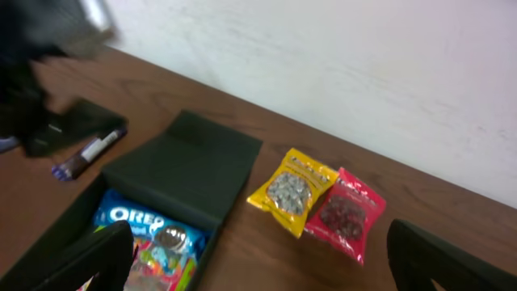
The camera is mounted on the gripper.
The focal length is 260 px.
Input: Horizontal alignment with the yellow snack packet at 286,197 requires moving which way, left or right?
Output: The yellow snack packet at 286,197? right.
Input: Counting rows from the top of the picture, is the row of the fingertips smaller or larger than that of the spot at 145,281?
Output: The row number is smaller for the fingertips.
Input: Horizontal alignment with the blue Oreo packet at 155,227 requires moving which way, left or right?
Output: The blue Oreo packet at 155,227? left.
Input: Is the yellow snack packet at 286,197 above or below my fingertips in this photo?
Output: In the photo, the yellow snack packet at 286,197 is above the fingertips.
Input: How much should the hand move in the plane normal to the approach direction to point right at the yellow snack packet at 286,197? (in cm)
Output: Move 5 cm right and 22 cm down.
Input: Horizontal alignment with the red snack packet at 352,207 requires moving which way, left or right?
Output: The red snack packet at 352,207? right.
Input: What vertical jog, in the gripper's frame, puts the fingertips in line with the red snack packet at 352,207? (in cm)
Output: The gripper should go 24 cm down.
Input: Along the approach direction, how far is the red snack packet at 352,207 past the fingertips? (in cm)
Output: Looks like 33 cm.
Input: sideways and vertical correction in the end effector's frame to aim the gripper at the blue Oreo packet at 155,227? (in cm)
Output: Shift 15 cm left and 20 cm down.
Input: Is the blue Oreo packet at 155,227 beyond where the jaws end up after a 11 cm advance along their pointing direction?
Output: yes
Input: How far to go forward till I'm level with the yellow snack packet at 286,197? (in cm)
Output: 32 cm in the pointing direction.
